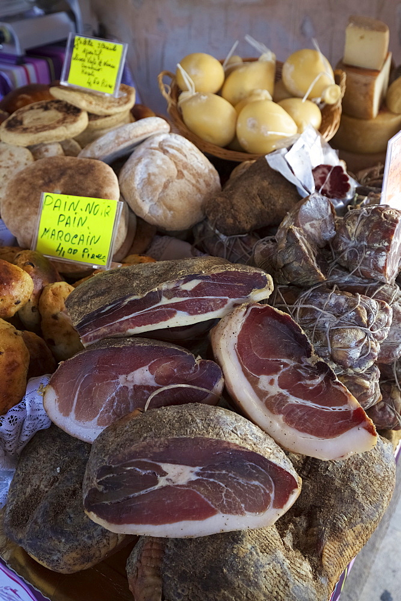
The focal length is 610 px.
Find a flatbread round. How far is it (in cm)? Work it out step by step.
Position in the image: (124, 139)
Edge pixels: (80, 156), (166, 121)
Apparent size = sqrt((166 - 80)^2 + (156 - 121)^2) = 93 px
True size ≈ 18.6 cm
Depth = focal length * true size / apparent size = 610 * 18.6 / 93 = 122.0 cm
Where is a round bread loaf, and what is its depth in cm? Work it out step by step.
Position in the image: (168, 181)
Edge pixels: (134, 151), (203, 214)
Apparent size = sqrt((203 - 134)^2 + (214 - 151)^2) = 93 px
True size ≈ 17.7 cm
Depth = focal length * true size / apparent size = 610 * 17.7 / 93 = 116.1 cm
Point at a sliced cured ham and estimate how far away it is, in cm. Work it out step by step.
Position in the image: (187, 473)
Edge pixels: (84, 475), (295, 473)
Apparent size = sqrt((295 - 84)^2 + (475 - 473)^2) = 211 px
True size ≈ 26.6 cm
Depth = focal length * true size / apparent size = 610 * 26.6 / 211 = 76.9 cm
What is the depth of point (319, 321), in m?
0.892
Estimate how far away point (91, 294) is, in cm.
88.9
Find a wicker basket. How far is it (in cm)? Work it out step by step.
Position in the image: (224, 152)
Edge pixels: (170, 118), (339, 114)
Apparent size = sqrt((339 - 170)^2 + (118 - 114)^2) = 169 px
True size ≈ 38.6 cm
Depth = focal length * true size / apparent size = 610 * 38.6 / 169 = 139.3 cm
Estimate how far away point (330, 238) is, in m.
0.989
